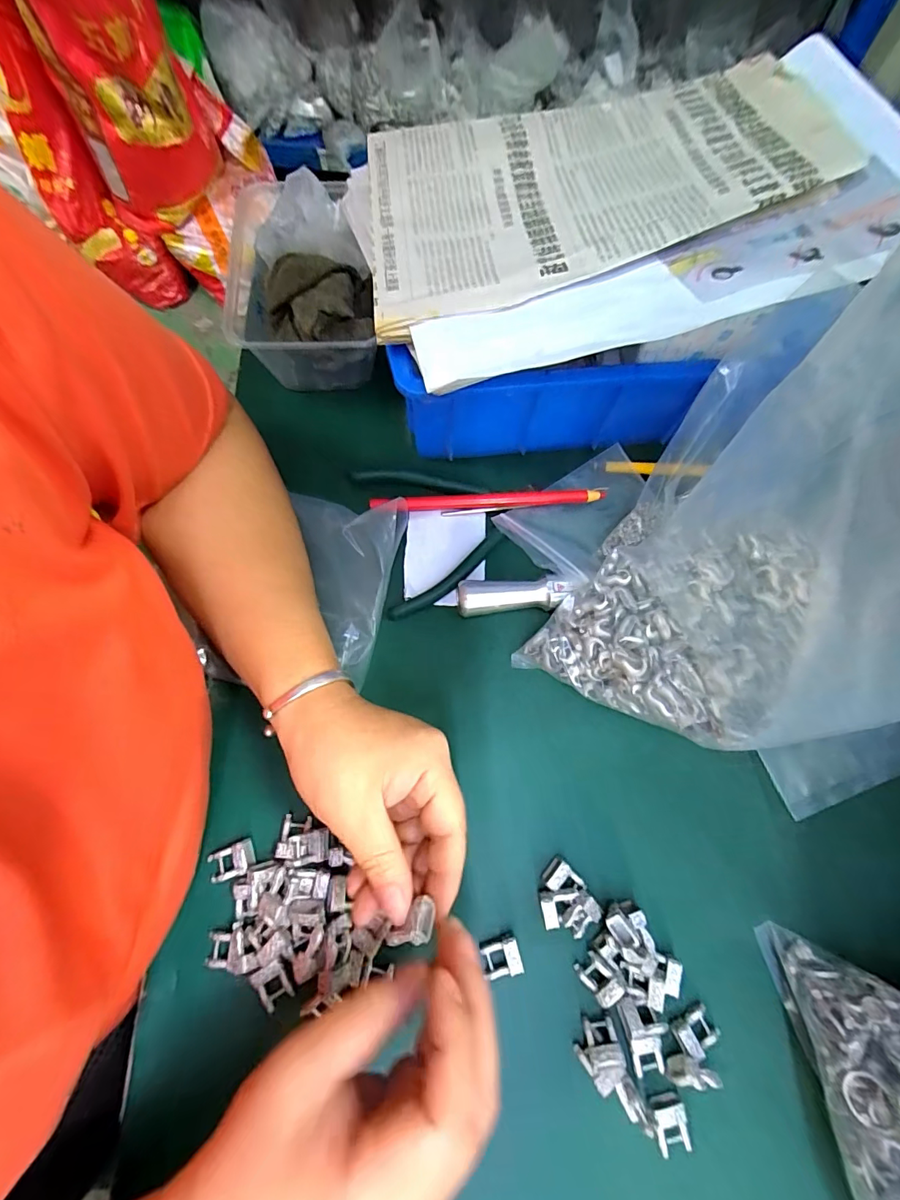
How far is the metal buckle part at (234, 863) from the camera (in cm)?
26.0
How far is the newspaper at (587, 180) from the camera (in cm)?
27.6
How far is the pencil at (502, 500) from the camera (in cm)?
33.1
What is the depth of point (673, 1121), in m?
0.229
